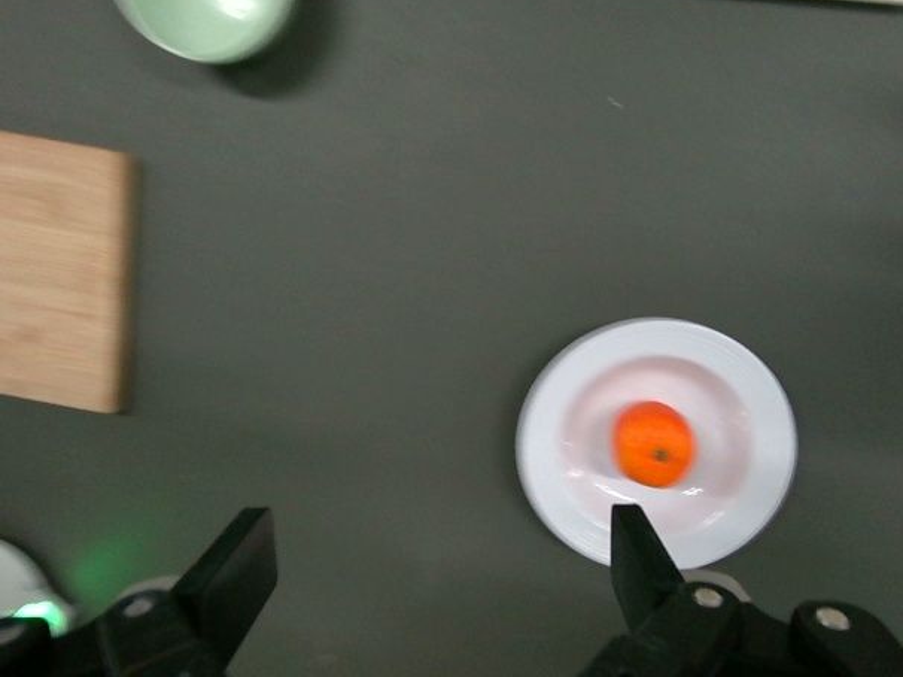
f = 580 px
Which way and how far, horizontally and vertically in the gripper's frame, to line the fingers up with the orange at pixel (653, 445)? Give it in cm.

15.0 to the right / 6.2 down

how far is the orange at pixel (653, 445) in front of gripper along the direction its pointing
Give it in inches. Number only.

11.9

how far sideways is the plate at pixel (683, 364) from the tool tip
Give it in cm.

17.7 to the right

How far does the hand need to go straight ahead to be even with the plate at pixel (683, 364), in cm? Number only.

31.5

